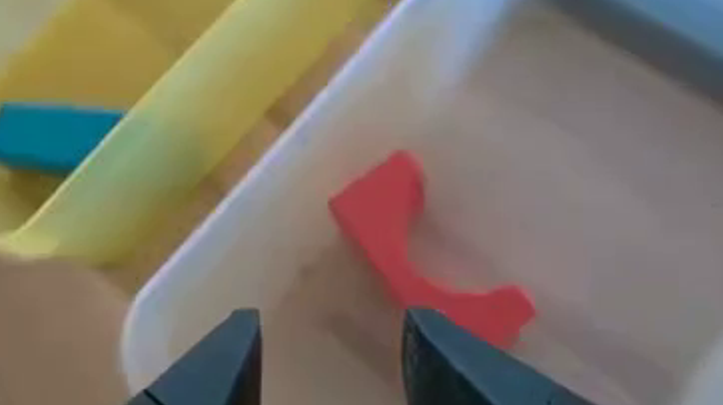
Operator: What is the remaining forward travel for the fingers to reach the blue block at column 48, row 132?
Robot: 14.6 cm
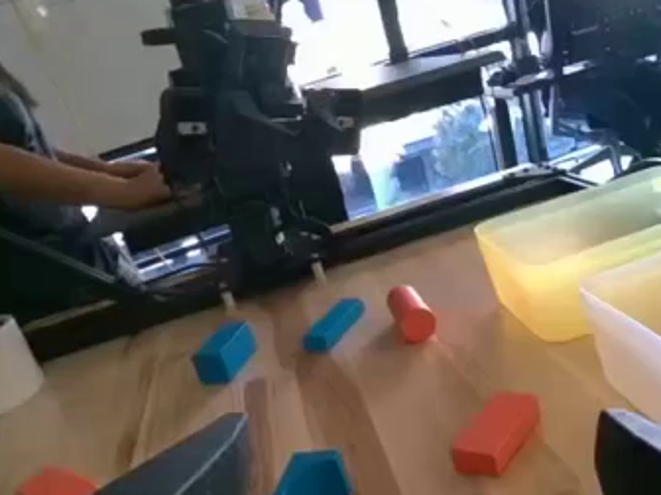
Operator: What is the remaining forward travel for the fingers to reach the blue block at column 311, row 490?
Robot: 21.2 cm
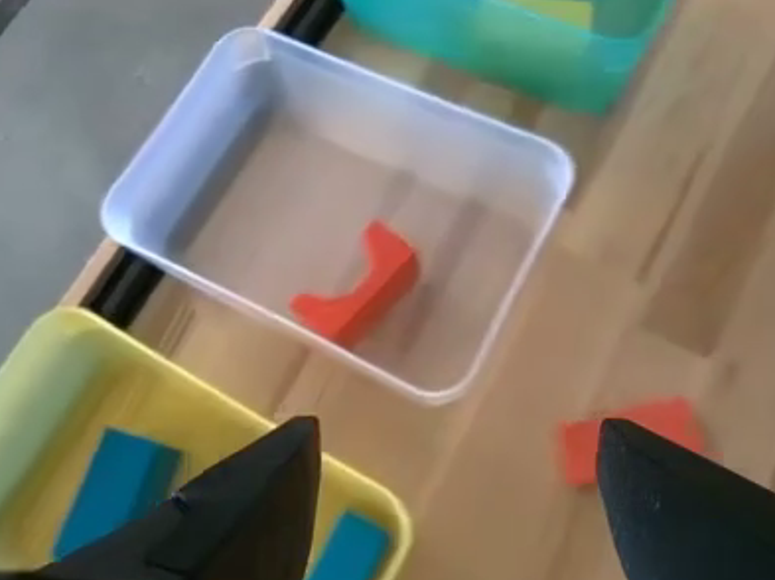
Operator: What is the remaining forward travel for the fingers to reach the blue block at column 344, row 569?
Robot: 12.9 cm
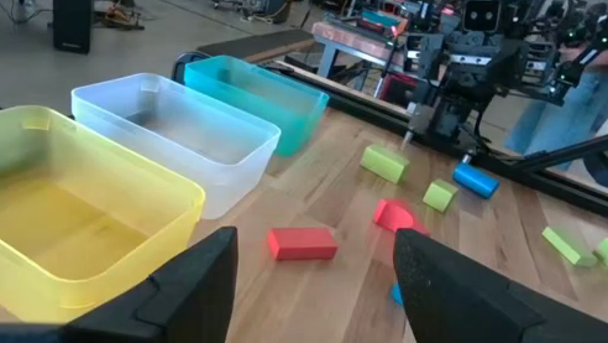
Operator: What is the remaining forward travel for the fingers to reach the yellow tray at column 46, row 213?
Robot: 19.4 cm
